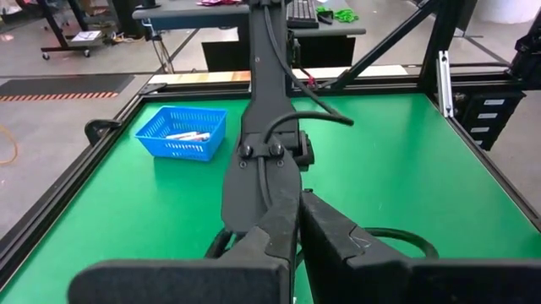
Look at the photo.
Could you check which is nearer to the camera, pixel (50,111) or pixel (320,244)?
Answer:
Pixel (320,244)
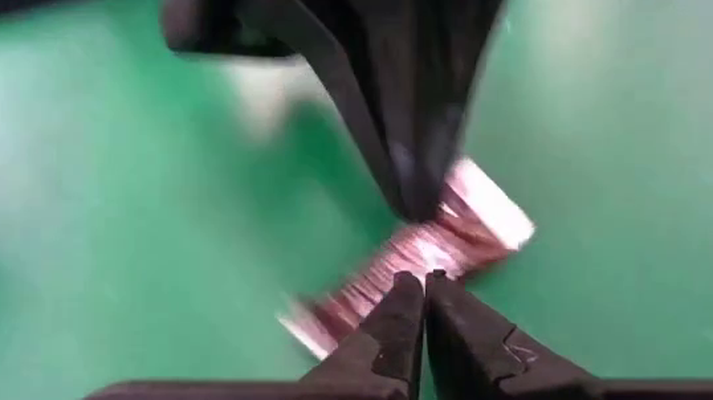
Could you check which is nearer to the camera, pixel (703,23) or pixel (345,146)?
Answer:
Pixel (345,146)
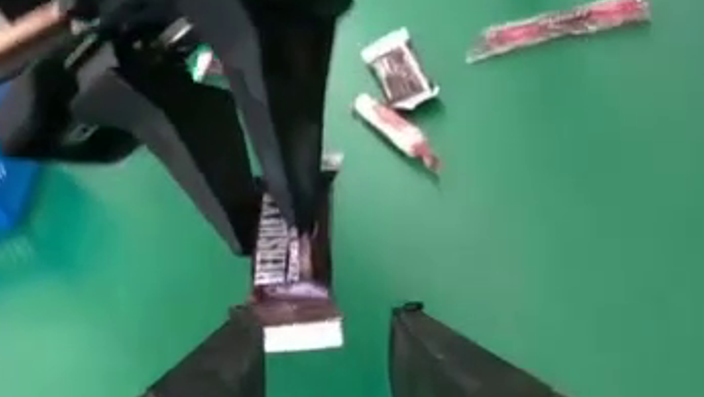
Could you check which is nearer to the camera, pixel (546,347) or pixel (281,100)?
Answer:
Pixel (281,100)
